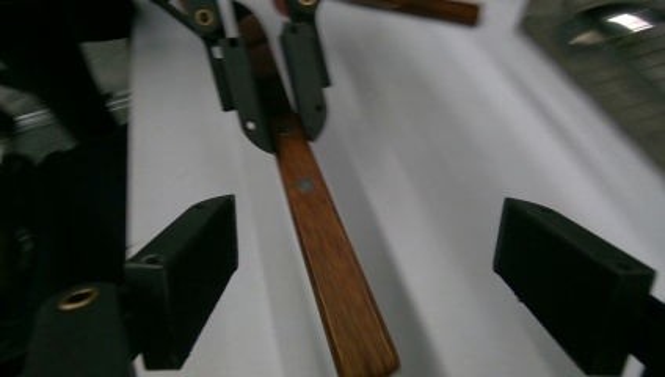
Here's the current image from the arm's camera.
- range the surface at 555,110 to the surface at 545,252: 14.6cm
- 3D distance between the surface at 251,253 and the surface at 449,151: 11.6cm
- the surface at 460,258 z distance from camera: 15.4cm
- camera-to-surface at 416,189 distance: 17.4cm
- true distance the surface at 416,189 to the surface at 460,258: 4.0cm
- camera depth of the surface at 643,347: 6.1cm
- the surface at 449,151 camera range: 18.3cm
